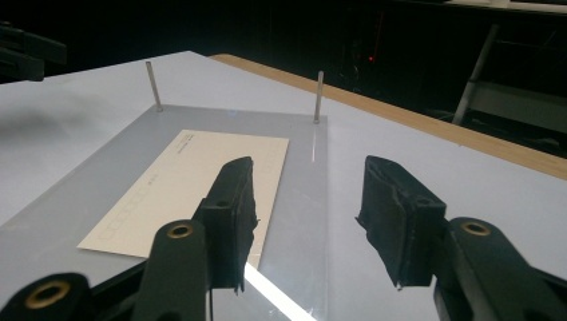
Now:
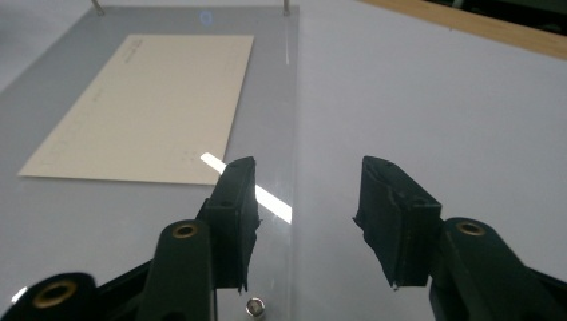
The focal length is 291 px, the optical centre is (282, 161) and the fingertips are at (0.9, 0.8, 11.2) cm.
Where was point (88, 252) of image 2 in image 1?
out of view
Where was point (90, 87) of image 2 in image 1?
[146, 172]
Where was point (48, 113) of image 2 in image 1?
[109, 192]
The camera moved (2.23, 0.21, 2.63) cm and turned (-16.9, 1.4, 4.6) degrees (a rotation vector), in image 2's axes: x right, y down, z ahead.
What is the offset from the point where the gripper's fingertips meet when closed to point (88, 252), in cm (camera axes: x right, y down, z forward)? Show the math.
Match in image 1: out of view, so can't triangulate
Depth ≈ 15.5 cm
Right of the camera = (x - centre x) × depth / focal length = (88 - 282) × 15.5 / 291 = -10.3 cm
Down from the camera = (y - centre y) × depth / focal length = (252 - 161) × 15.5 / 291 = 4.8 cm
From the fingertips = (right, down, depth) - fingertips = (-10.3, 4.8, 15.5) - (0.9, 0.8, 11.2) = (-11.2, 4.0, 4.3) cm
Between the fingers? no
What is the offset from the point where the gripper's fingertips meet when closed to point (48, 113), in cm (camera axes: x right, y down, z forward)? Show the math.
Match in image 1: (109, 192)
Lens distortion: small
With the camera's turn undone = (109, 192) rotated by (16.9, -1.4, -4.6) degrees = (98, 120)
Parallax in x = 98 - 48 = 50 px
Pixels from centre = 98 - 282 = -184 px
Depth = (focal length × move right - pixels from centre × move ahead) / parallax = (291 × 2.23 - (-184) × 2.63) / 50 = (648.93 - (-483.92)) / 50 = 1132.85 / 50 = 22.7 cm
Right of the camera = (x - centre x) × depth / focal length = (48 - 282) × 22.7 / 291 = -18.3 cm
Down from the camera = (y - centre y) × depth / focal length = (113 - 161) × 22.7 / 291 = -3.7 cm
From the fingertips = (right, down, depth) - fingertips = (-18.3, -3.7, 22.7) - (0.9, 0.8, 11.2) = (-19.2, -4.5, 11.5) cm
Between the fingers? no
